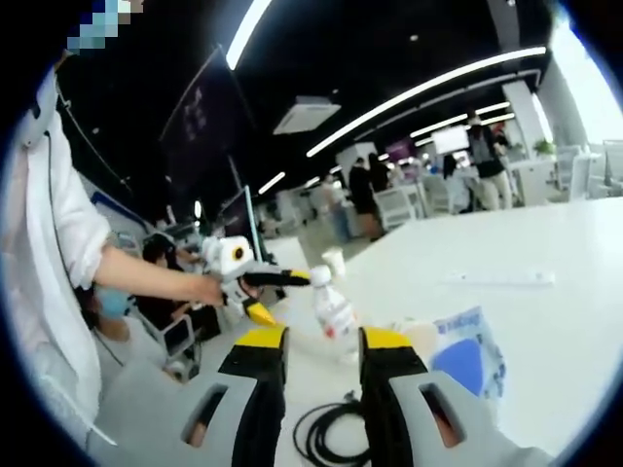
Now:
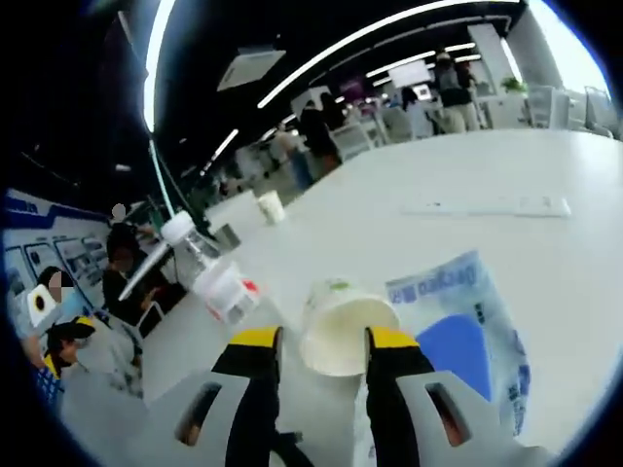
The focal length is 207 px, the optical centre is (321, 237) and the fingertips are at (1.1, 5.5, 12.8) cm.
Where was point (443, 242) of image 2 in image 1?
[463, 302]
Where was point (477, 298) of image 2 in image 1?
[479, 332]
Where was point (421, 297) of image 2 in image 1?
[448, 331]
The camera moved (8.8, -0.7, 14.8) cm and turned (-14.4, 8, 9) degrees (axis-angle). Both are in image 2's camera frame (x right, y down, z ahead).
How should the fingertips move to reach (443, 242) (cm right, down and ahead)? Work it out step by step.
In image 1: (463, 302)
Lens distortion: too large to triangulate
Depth by eye: about 23.1 cm
Right of the camera: about 15.5 cm
Down from the camera: about 0.7 cm
Offset = (right, down, depth) - fingertips = (15.5, 0.7, 23.1) - (1.1, 5.5, 12.8) = (14.4, -4.8, 10.3) cm
Would the fingertips close on that exact spot? no
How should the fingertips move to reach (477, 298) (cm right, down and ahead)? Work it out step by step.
In image 1: (479, 332)
Lens distortion: too large to triangulate
Depth by eye: about 13.3 cm
Right of the camera: about 13.2 cm
Down from the camera: about 5.2 cm
Offset = (right, down, depth) - fingertips = (13.2, 5.2, 13.3) - (1.1, 5.5, 12.8) = (12.1, -0.3, 0.5) cm
Would the fingertips close on that exact spot? no
